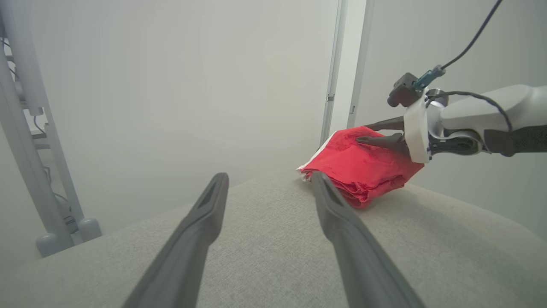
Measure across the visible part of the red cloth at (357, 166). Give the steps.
True span ≈ 13.9 cm
Endpoints: (326, 144), (390, 190)
Apparent span = √((390 − 326)² + (190 − 144)²) = 79 px
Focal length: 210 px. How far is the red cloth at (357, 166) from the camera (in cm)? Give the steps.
Distance = focal length × true span ÷ apparent span = 210 × 13.9 ÷ 79 = 36.9 cm
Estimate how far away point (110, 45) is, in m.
0.42
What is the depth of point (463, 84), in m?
0.62
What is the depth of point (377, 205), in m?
0.36
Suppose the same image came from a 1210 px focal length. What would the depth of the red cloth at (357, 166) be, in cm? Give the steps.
Distance = focal length × true span ÷ apparent span = 1210 × 13.9 ÷ 79 = 212.9 cm
